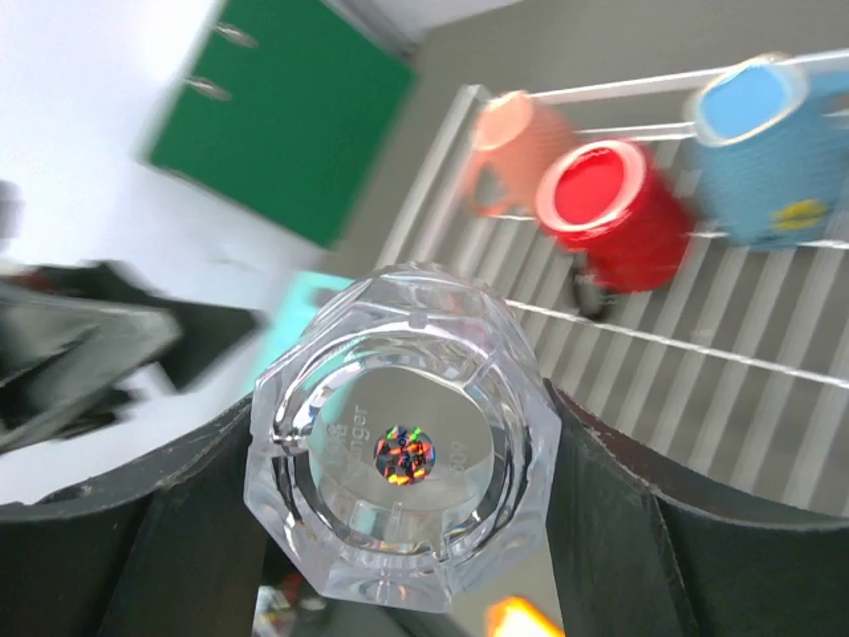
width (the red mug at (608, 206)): 2.9 in
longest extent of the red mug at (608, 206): 4.6 in
